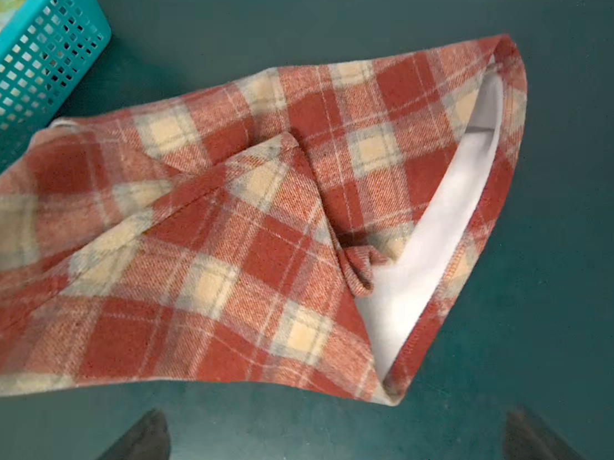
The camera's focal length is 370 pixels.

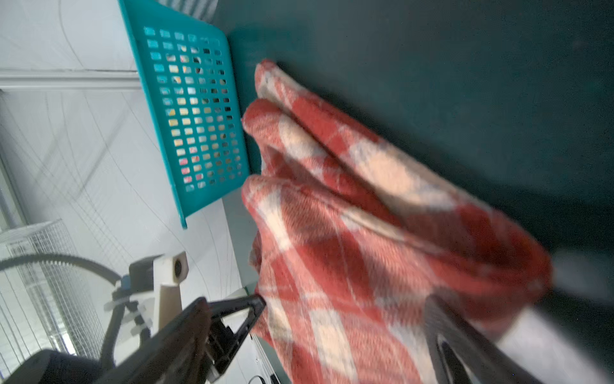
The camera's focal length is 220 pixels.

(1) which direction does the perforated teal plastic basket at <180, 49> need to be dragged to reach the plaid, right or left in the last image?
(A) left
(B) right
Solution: (B)
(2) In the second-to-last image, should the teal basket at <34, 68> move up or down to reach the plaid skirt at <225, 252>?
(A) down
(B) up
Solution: (A)
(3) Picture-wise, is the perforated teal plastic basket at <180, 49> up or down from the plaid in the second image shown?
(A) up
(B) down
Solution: (A)
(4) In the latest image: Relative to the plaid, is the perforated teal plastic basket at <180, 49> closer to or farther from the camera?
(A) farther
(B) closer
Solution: (A)
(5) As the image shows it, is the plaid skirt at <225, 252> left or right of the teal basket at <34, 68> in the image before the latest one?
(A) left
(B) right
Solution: (B)
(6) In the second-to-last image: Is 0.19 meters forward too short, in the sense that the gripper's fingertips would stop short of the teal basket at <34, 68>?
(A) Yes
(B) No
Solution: (A)
